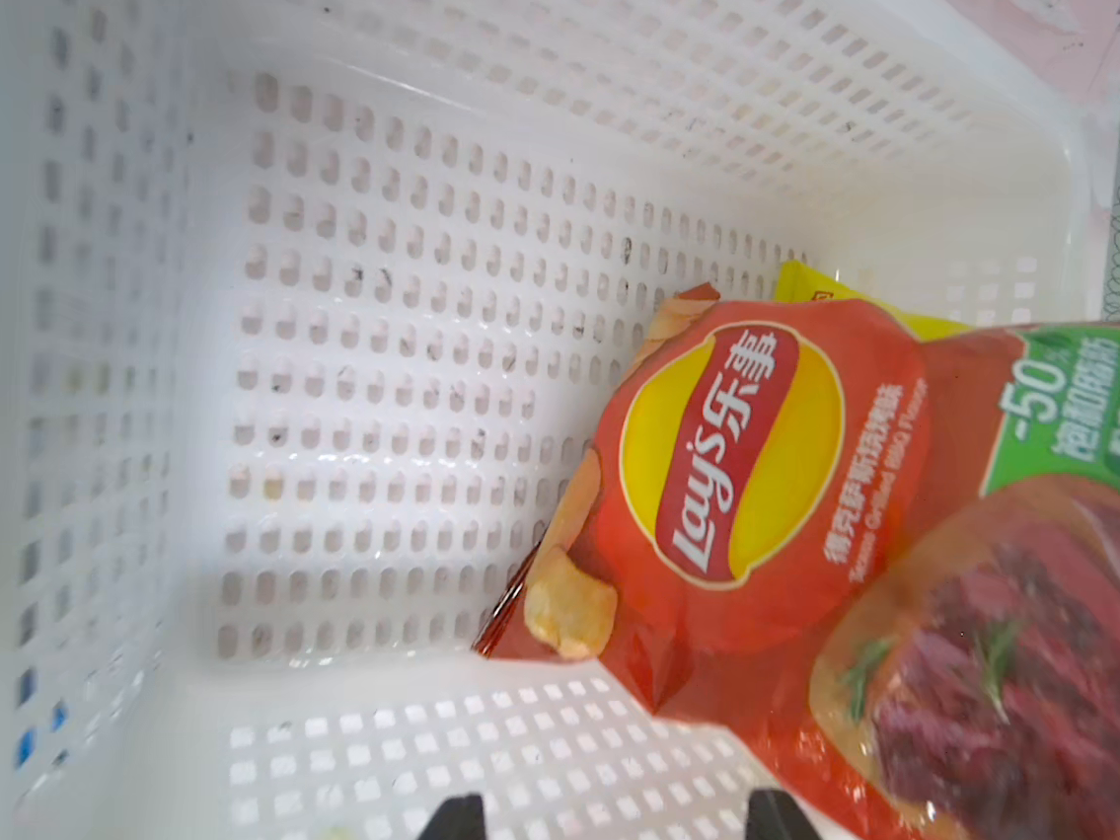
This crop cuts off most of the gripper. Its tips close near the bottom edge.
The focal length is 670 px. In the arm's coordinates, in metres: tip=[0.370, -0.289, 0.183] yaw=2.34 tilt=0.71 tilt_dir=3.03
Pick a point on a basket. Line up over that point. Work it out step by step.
Basket: at (309, 161)
Going straight down, the gripper lands at: (361, 596)
Gap right in the image: about -0.015 m
Gap up in the image: about 0.133 m
Image right, in the arm's axes = (cos(yaw), sin(yaw)) = (cos(2.34), sin(2.34)) = (-0.696, 0.718)
Image up, in the arm's axes = (-sin(yaw), cos(yaw)) = (-0.718, -0.696)
Move = gap right * image right + gap up * image up = -0.015 * (-0.696, 0.718) + 0.133 * (-0.718, -0.696) = (-0.085, -0.103) m
New position = tip + move = (0.370, -0.289) + (-0.085, -0.103) = (0.285, -0.392) m
Distance to move = sqrt((-0.085)^2 + (-0.103)^2) = 0.134 m
Lined up before the move (within 0.02 m)? 0.134 >= 0.02, so no
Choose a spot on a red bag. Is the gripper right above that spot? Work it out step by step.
Red bag: at (888, 552)
Going straight down, the gripper lands at: (361, 596)
Gap right in the image: about 0.092 m
Gap up in the image: about 0.026 m
Image right, in the arm's axes = (cos(yaw), sin(yaw)) = (cos(2.34), sin(2.34)) = (-0.696, 0.718)
Image up, in the arm's axes = (-sin(yaw), cos(yaw)) = (-0.718, -0.696)
Move = gap right * image right + gap up * image up = 0.092 * (-0.696, 0.718) + 0.026 * (-0.718, -0.696) = (-0.083, 0.048) m
New position = tip + move = (0.370, -0.289) + (-0.083, 0.048) = (0.287, -0.241) m
Distance to move = sqrt((-0.083)^2 + 0.048^2) = 0.096 m
Lined up (within 0.02 m)? 0.096 >= 0.02, so no
